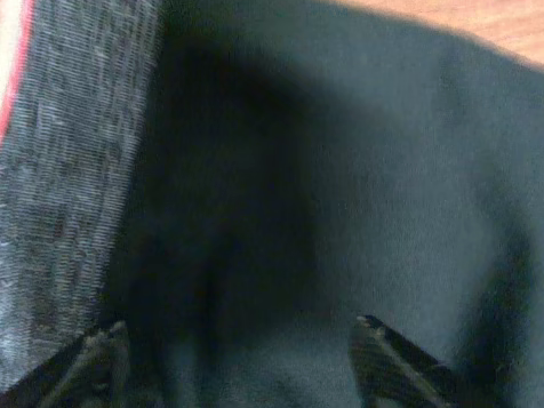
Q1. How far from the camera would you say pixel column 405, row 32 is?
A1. 12.7 cm.

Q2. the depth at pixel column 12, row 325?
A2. 9.3 cm.

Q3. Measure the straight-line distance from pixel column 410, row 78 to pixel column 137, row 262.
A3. 10.6 cm.

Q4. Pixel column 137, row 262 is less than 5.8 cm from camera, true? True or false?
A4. False.

